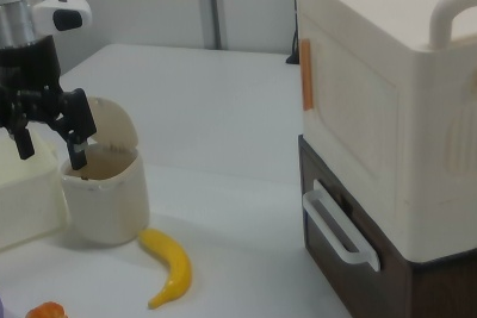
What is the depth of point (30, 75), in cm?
84.4
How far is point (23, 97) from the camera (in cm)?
89.1
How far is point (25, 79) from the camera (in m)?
0.845
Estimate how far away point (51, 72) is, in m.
0.859
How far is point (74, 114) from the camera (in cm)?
85.6
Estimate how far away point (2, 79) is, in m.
0.855
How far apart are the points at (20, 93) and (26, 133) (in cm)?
7.6
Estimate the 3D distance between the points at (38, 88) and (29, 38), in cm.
6.8
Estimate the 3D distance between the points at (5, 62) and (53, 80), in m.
0.058
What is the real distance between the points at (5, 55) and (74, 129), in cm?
11.5
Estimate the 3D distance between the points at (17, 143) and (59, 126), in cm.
9.6
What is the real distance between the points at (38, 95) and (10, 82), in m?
0.039
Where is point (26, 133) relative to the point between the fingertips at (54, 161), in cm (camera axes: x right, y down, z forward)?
-3.8, -3.7, 1.1
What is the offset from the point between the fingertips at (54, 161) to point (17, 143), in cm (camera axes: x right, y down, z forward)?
-4.9, -2.4, 0.4
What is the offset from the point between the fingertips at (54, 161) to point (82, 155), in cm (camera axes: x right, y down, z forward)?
4.3, -0.5, -3.9
